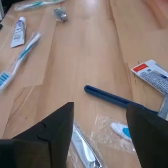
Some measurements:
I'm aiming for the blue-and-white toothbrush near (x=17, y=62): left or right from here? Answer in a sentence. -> To reach the blue-and-white toothbrush near (x=17, y=62), the hand has to go left.
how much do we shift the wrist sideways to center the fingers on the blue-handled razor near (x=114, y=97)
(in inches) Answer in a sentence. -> Measured left/right from the fingertips, the blue-handled razor near (x=114, y=97) sits 1 in to the right.
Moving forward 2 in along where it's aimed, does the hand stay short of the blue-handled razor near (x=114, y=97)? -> Yes
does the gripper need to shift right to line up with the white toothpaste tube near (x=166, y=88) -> Yes
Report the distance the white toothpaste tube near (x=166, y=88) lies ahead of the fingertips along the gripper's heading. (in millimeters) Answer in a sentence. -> In the gripper's forward direction, the gap from the tips to the white toothpaste tube near (x=166, y=88) measures 74 mm.
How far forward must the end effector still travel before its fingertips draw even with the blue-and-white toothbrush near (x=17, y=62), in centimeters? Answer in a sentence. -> Counting only the direction the gripper points, the blue-and-white toothbrush near (x=17, y=62) is ahead of the jaw tips by 21 cm.
